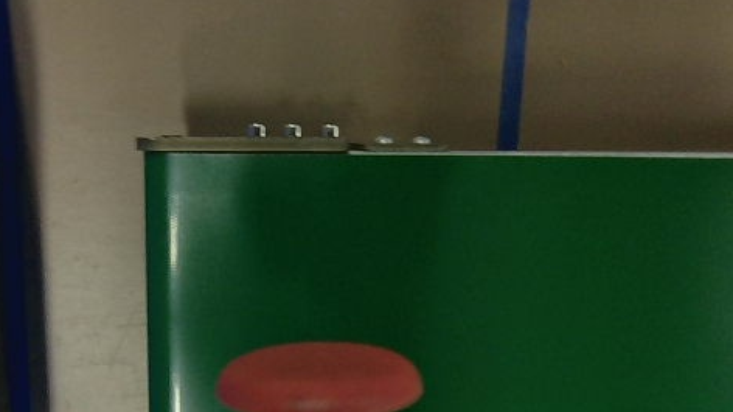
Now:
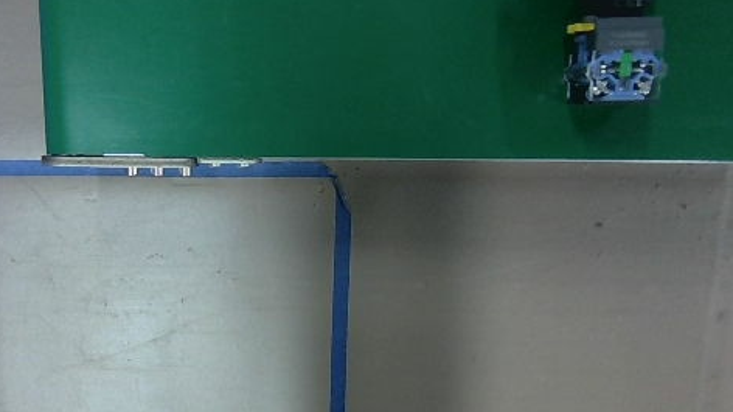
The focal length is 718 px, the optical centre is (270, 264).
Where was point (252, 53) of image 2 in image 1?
hidden
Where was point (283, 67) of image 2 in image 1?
hidden
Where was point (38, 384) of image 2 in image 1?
out of view
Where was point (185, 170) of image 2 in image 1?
out of view
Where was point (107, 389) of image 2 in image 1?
out of view
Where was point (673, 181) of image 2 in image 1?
out of view
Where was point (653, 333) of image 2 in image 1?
out of view
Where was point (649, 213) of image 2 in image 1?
out of view
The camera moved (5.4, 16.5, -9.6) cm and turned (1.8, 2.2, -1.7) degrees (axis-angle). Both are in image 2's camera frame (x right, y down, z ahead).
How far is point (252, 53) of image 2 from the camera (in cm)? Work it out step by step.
Match in image 1: hidden, so can't triangulate
Estimated depth ~ 37.1 cm
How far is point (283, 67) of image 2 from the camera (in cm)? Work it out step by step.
Match in image 1: hidden, so can't triangulate
Estimated depth ~ 37.2 cm
